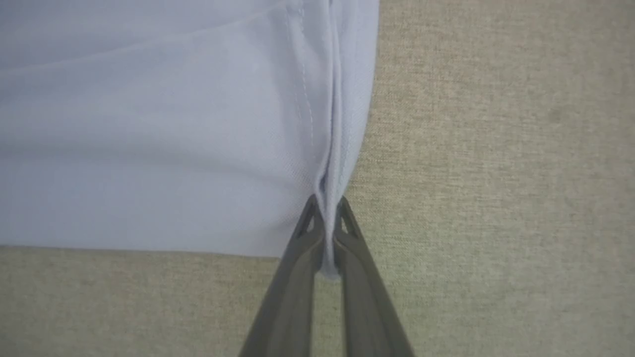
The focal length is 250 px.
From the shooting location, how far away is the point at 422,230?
0.355 feet

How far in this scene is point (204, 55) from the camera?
10.5 centimetres

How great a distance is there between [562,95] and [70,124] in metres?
0.227

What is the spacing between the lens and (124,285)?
0.354 feet

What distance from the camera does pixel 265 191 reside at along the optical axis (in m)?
0.106

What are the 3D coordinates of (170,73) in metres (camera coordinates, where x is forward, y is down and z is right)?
(0.105, -0.046, -0.064)

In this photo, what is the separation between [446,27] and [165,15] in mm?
129

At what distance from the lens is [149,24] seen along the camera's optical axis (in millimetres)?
105

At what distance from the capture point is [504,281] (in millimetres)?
109

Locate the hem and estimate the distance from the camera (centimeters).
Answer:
[328,149], 10.2 centimeters

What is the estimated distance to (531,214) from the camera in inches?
4.33

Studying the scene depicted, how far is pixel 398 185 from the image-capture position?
0.108 m

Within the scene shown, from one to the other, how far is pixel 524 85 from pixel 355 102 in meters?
0.083

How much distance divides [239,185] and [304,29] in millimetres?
72

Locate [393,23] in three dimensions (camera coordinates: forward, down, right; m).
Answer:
(0.111, -0.072, 0.035)
